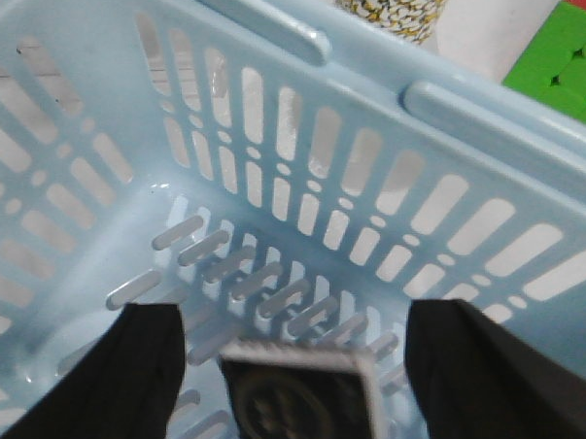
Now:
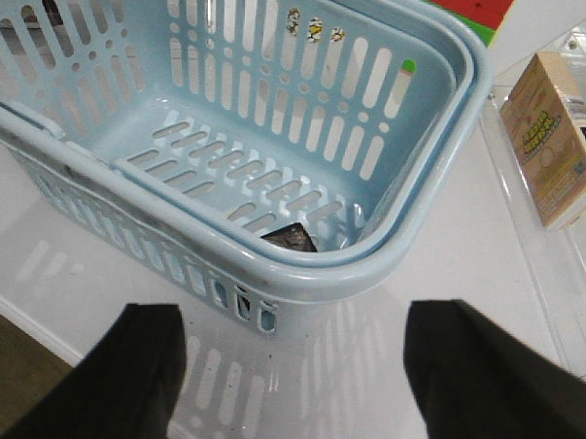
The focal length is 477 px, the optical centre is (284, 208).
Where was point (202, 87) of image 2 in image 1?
[218, 176]
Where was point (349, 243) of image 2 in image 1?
hidden
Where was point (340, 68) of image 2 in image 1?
[452, 223]
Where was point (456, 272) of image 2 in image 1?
out of view
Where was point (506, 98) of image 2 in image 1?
out of view
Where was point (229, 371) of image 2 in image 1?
out of view
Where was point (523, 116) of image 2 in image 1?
out of view
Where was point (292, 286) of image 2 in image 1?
out of view
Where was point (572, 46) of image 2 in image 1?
out of view
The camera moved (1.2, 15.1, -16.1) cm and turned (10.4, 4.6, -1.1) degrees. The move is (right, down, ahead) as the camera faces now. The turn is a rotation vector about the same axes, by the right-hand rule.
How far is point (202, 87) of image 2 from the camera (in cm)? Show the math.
Match in image 1: (218, 176)
Lens distortion: small
With the camera's turn undone = (218, 176) rotated by (-10.4, -4.6, 1.1) degrees = (178, 261)
Disparity in y = 261 - 87 = 174 px
Pixels from centre = 261 - 208 = 53 px
Depth = (focal length · move down - pixels from centre · move ahead) / disparity = (477 · 15.1 - 53 · (-16.1)) / 174 = (7202.7 - (-853.3)) / 174 = 8056 / 174 = 46.3 cm
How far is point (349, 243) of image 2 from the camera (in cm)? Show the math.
Match in image 1: hidden, so can't triangulate
Depth by eye ≈ 42.1 cm
